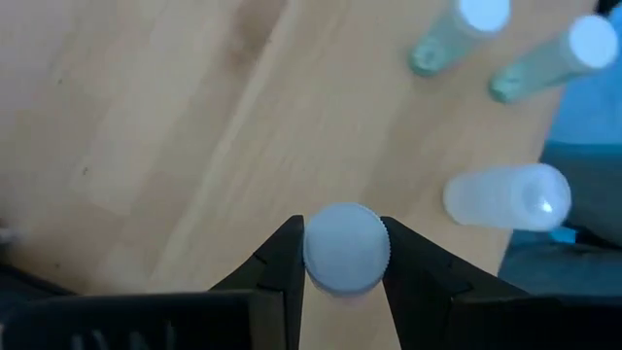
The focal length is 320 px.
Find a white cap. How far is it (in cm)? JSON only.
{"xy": [346, 251], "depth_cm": 9.3}
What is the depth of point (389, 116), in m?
0.201
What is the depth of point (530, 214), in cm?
14.4
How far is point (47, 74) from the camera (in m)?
0.218
